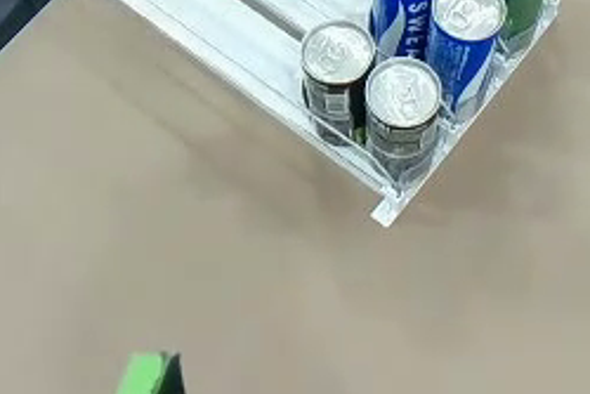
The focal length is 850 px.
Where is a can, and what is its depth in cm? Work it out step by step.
Location: (466, 8)
Edges: (430, 42), (495, 58)
Apparent size = sqrt((495 - 430)^2 + (58 - 42)^2) = 67 px
Real size ≈ 4.7 cm
Distance = focal length * real size / apparent size = 850 * 4.7 / 67 = 59.6 cm
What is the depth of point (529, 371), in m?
0.617
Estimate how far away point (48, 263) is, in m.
0.629
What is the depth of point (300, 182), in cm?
67.3
